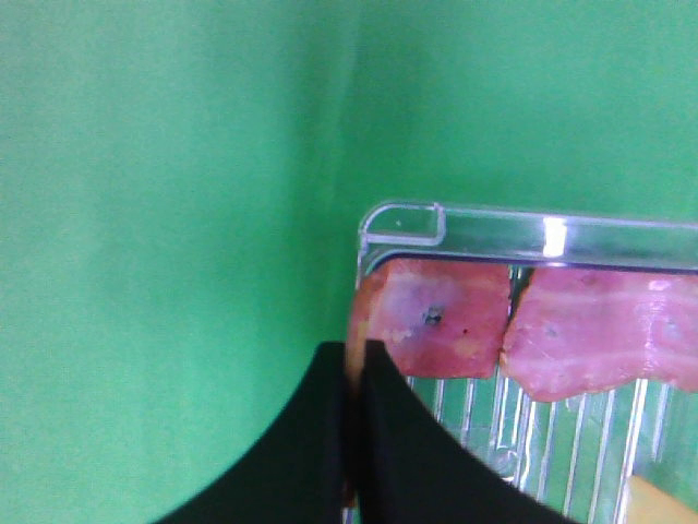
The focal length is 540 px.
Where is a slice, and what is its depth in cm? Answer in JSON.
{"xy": [590, 330], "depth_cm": 19.2}
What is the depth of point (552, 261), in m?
0.190
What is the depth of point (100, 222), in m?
0.176
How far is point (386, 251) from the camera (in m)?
0.142
